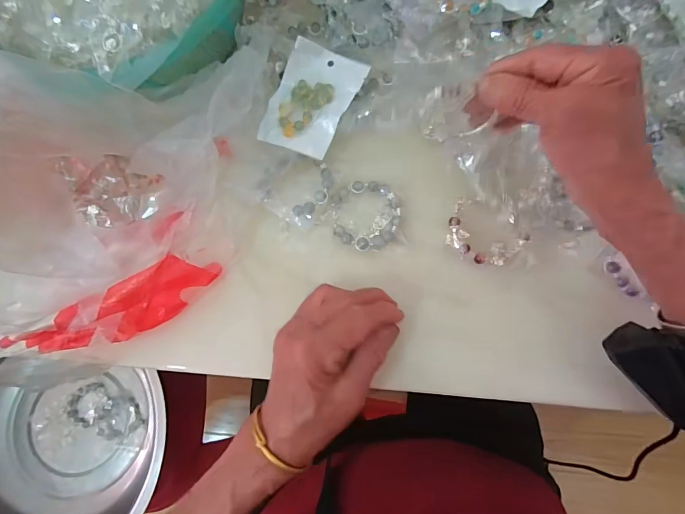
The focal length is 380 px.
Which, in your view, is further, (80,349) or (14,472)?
(14,472)

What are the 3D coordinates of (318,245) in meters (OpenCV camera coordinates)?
(-0.020, -0.009, 0.314)

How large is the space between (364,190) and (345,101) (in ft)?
0.250

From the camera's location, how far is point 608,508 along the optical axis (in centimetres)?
92.7

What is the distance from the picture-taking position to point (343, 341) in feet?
0.773

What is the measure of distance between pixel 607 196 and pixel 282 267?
0.750 feet

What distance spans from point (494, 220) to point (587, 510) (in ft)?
3.481

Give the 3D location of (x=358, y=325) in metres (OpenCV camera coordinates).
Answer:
(0.010, 0.045, 0.246)

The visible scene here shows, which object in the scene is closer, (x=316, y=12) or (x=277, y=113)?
(x=277, y=113)

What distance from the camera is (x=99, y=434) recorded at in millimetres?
570

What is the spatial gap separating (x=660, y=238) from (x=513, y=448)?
0.370 m

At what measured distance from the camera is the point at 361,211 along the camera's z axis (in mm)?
316

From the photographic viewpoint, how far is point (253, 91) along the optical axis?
1.046 feet

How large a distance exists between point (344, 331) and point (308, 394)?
0.146ft

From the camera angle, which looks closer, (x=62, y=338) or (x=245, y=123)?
(x=62, y=338)

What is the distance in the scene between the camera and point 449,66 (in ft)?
1.028

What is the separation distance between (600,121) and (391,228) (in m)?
0.155

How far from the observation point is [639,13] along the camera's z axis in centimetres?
32.9

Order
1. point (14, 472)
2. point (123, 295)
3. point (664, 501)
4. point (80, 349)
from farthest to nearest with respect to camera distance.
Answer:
1. point (664, 501)
2. point (14, 472)
3. point (80, 349)
4. point (123, 295)

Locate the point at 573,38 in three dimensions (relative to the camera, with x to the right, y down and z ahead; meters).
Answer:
(0.191, -0.180, 0.311)

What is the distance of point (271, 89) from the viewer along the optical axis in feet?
1.074

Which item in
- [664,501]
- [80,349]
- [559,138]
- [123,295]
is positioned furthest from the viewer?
[664,501]

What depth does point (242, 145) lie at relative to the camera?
0.319 metres
